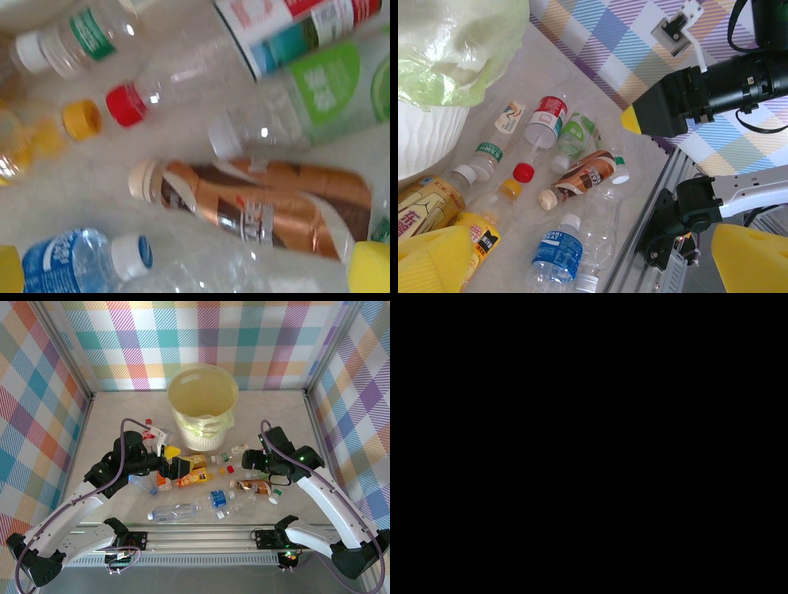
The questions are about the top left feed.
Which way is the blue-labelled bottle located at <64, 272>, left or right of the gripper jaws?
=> left
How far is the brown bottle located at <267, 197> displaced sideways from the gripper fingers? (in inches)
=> 2.1 inches right
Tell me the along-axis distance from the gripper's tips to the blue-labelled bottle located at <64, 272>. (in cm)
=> 11.4 centimeters
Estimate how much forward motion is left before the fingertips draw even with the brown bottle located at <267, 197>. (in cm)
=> 11.9 centimeters
